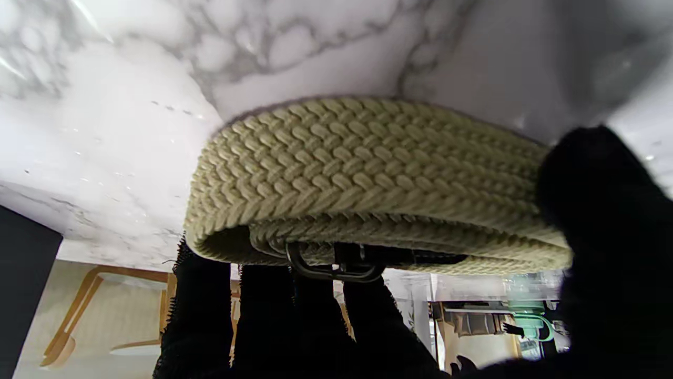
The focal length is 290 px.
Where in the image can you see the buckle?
(341, 268)

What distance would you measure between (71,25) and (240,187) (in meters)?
0.05

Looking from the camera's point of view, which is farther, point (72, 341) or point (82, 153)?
point (72, 341)

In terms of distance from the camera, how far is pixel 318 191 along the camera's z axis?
0.204ft

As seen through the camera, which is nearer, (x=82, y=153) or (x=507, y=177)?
(x=507, y=177)

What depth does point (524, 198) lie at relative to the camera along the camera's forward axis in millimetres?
68

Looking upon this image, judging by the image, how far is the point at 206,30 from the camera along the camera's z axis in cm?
6.0

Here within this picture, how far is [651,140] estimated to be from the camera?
0.296 feet

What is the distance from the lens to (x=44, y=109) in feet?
0.28

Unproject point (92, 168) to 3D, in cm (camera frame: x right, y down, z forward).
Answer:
(-10.1, -1.1, 12.1)

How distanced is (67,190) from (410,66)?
17.4cm

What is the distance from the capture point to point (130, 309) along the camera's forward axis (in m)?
0.52

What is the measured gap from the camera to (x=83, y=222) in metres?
0.20

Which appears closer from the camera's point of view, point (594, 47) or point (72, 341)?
point (594, 47)

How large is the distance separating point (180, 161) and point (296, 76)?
0.225 ft

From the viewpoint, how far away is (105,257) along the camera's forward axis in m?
0.34

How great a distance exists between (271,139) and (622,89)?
0.09 m

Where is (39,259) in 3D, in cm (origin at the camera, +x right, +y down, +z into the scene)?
(-22.2, 5.1, 21.6)
